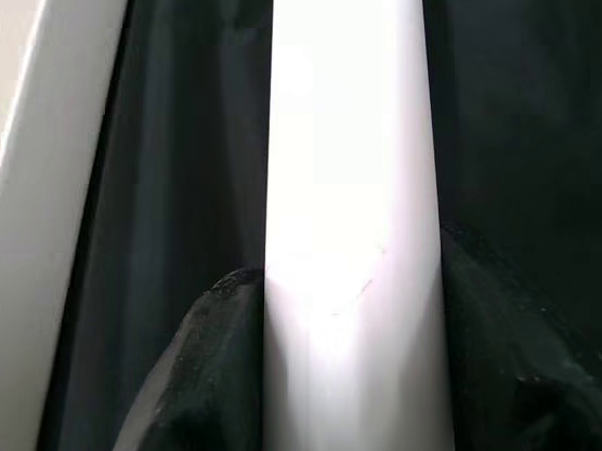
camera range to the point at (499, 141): 0.10m.
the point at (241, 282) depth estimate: 0.08m.
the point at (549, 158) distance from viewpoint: 0.10m.
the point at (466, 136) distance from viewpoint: 0.10m.
